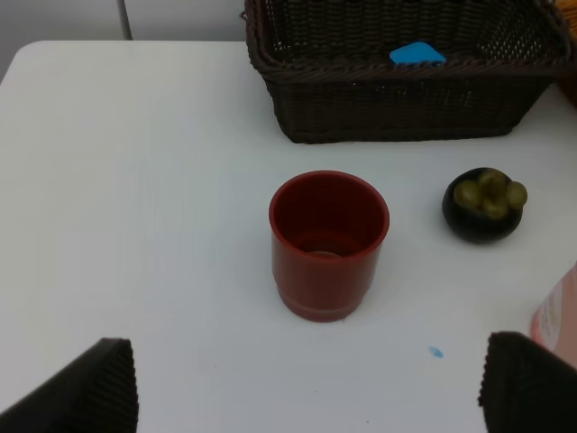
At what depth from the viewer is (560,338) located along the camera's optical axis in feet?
1.140

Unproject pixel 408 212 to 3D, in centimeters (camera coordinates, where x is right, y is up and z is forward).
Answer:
(10.7, 0.1, 48.2)

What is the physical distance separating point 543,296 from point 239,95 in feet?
1.145

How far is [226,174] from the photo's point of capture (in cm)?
50.4

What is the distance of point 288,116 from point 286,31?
15.7 cm

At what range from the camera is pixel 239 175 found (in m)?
0.504

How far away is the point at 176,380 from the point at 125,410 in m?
0.281

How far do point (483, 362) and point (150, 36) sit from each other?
528mm

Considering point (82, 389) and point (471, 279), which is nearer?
point (82, 389)

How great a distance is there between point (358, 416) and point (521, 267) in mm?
187

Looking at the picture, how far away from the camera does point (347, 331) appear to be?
0.407 m

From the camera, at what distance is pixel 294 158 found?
1.708ft

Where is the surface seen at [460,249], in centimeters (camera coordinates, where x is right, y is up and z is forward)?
(14.4, -3.0, 45.8)

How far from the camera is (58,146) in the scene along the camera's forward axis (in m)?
0.518

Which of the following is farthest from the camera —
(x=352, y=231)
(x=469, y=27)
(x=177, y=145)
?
(x=469, y=27)

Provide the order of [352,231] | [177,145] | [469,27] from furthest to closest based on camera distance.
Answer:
[469,27] → [177,145] → [352,231]

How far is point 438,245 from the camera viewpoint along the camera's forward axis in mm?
460

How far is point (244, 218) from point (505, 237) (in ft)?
0.715

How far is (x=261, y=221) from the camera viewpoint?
1.539 ft

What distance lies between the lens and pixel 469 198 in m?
0.432

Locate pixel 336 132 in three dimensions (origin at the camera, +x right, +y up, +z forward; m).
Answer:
(0.047, 0.078, 0.523)

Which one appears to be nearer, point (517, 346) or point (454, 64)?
point (517, 346)

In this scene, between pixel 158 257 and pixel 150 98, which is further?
pixel 150 98
